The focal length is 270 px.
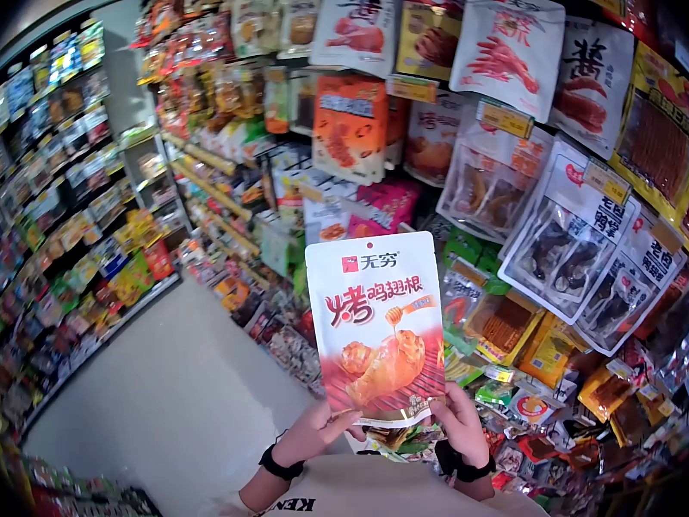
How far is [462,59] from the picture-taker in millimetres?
300

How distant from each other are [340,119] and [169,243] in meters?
1.861

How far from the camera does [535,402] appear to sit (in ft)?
1.955

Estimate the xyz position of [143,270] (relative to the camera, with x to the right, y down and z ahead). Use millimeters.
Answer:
(-1526, 96, 1578)

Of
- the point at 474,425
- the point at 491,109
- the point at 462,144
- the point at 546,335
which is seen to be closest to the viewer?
the point at 474,425

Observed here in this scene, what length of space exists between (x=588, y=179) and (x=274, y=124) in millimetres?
833

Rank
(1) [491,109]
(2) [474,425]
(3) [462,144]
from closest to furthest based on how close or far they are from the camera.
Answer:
(2) [474,425] → (1) [491,109] → (3) [462,144]

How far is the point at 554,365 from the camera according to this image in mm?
490

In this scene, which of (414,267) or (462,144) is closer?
(414,267)

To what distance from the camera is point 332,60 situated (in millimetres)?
395

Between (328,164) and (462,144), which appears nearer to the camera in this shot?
(462,144)

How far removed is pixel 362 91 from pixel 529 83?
336mm

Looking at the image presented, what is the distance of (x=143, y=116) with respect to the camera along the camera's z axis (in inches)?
45.10

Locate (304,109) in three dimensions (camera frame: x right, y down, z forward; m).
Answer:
(-0.113, -0.421, 0.658)

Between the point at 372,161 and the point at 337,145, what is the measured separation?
0.302 feet

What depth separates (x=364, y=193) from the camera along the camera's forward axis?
701mm

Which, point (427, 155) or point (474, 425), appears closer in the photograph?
point (474, 425)

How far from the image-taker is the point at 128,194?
1271mm

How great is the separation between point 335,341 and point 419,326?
0.106 meters

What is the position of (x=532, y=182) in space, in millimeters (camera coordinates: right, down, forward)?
(362, -144, 399)

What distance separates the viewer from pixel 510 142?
0.383 meters

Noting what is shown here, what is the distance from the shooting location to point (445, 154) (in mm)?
579

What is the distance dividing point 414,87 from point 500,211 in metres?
0.304
